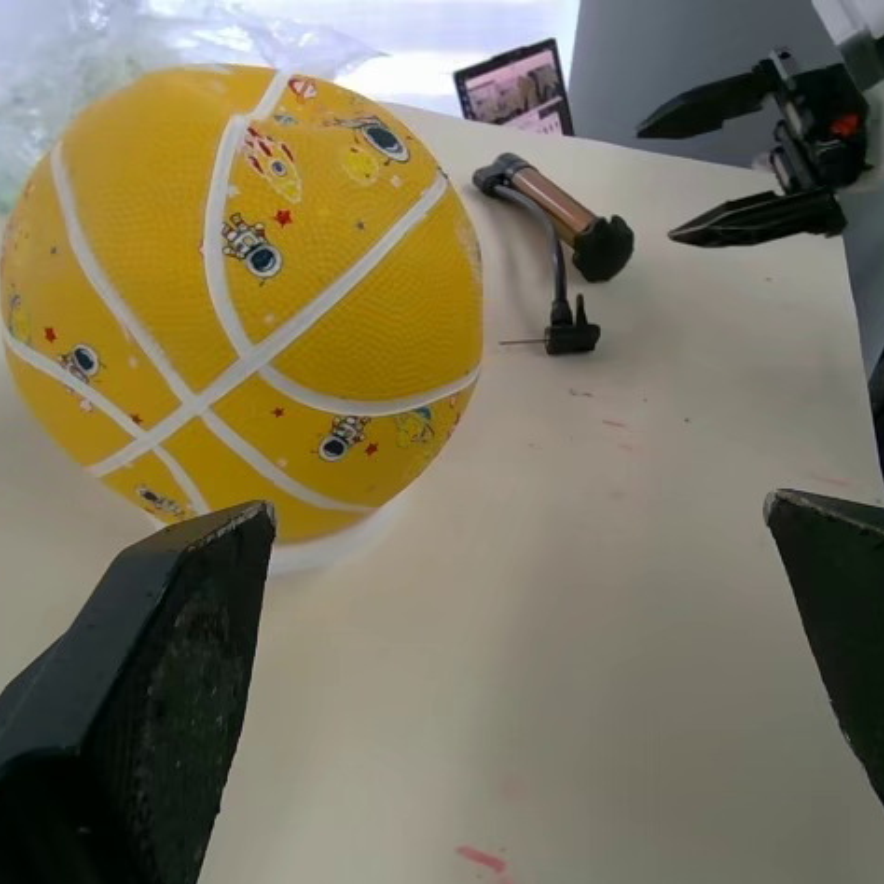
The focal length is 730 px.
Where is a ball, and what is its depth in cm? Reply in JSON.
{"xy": [243, 269], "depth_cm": 19.5}
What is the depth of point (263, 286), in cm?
19.7
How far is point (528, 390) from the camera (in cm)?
39.6
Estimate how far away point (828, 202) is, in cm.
36.5
